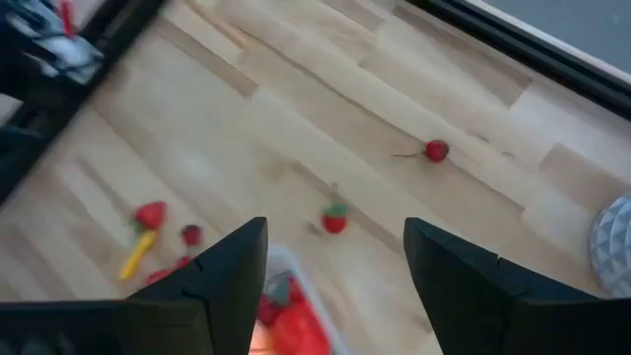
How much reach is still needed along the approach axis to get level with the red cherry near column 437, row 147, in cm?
21.8 cm
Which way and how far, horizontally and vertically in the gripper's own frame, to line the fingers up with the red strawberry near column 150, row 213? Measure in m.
left by 0.202 m; down by 0.117 m
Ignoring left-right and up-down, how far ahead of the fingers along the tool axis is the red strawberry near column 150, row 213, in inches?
9.4 in
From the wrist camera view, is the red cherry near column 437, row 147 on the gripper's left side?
no
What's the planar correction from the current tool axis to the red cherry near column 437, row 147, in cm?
right by 11.4 cm; down by 3.1 cm
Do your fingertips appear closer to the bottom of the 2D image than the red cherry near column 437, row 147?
yes
